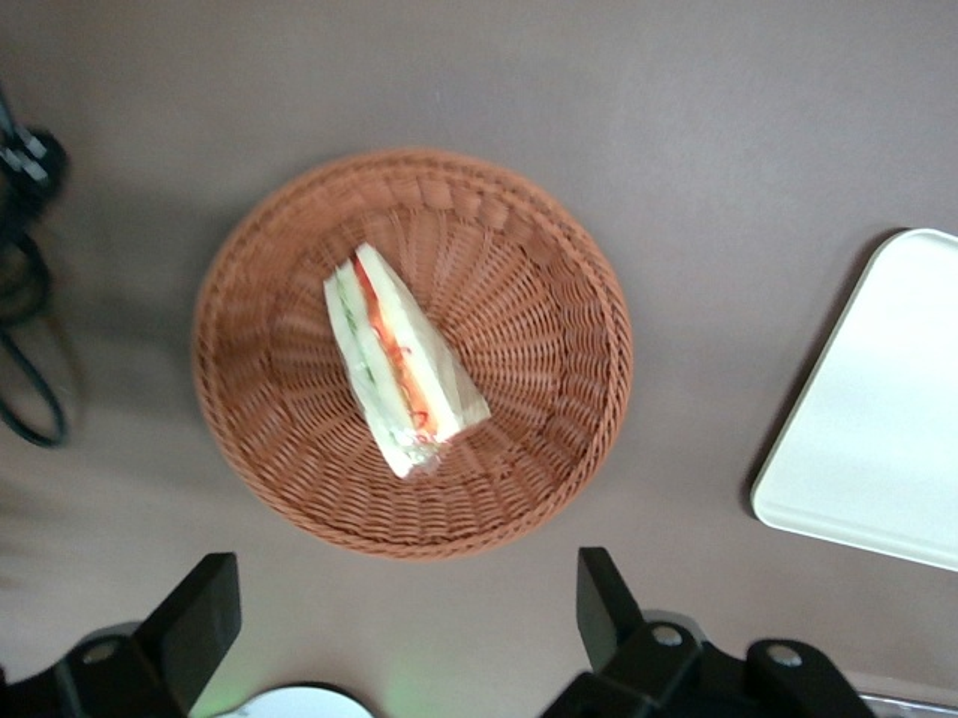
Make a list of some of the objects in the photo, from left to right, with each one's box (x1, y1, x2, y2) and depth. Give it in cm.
1. brown wicker basket: [195, 150, 632, 559]; 41.9 cm
2. wrapped sandwich: [325, 244, 489, 477]; 33.7 cm
3. white tray: [751, 229, 958, 570]; 49.2 cm

